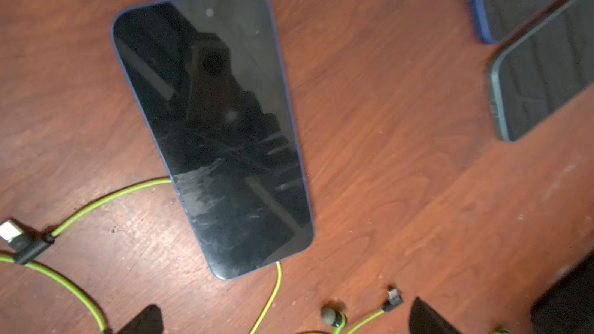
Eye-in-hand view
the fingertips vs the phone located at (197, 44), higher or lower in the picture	Lower
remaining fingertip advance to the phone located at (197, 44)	3 inches
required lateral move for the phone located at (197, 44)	Left
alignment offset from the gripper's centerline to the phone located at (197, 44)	Left: 2 inches, then up: 3 inches
